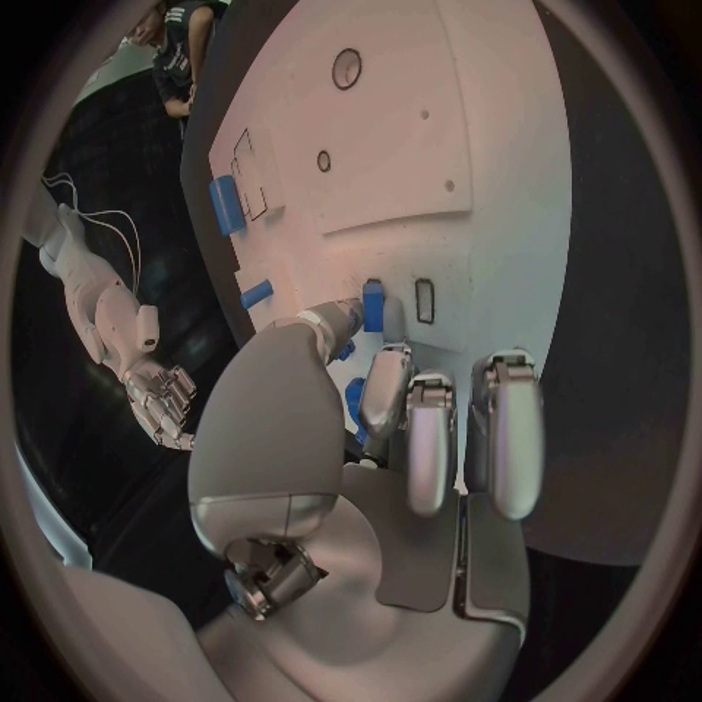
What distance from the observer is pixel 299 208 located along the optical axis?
0.149m

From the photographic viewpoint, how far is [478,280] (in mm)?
97

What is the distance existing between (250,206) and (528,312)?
23.2 cm

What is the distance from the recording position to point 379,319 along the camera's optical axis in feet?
0.446

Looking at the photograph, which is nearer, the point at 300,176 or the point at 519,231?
the point at 519,231

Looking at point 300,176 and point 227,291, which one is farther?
point 227,291

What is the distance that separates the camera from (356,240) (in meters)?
0.133

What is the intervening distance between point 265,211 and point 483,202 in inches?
6.44

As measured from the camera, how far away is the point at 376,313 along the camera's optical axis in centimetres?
13.4

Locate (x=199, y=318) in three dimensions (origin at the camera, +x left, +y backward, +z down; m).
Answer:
(0.787, -0.836, -0.142)

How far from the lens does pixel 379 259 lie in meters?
0.128

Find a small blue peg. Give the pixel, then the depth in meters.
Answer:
(373,303), 0.131 meters

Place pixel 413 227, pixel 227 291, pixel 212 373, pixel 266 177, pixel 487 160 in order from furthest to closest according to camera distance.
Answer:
pixel 212 373 > pixel 227 291 > pixel 266 177 > pixel 413 227 > pixel 487 160

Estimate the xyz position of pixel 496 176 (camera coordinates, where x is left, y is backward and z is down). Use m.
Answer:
(-0.068, -0.066, -0.068)

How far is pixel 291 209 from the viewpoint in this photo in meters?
0.155

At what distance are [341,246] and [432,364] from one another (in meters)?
0.100

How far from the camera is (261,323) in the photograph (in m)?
0.291

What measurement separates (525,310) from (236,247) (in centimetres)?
33.8
